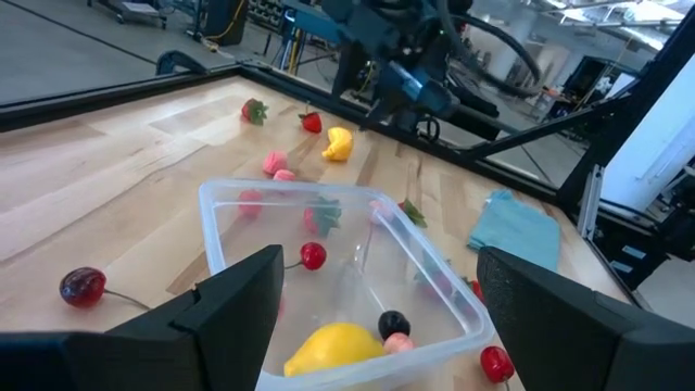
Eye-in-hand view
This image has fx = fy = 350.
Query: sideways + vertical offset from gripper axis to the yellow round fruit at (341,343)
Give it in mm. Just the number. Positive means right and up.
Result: -16, -96
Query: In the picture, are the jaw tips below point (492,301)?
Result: no
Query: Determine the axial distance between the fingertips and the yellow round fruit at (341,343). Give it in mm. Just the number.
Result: 69
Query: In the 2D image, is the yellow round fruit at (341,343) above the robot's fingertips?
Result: no
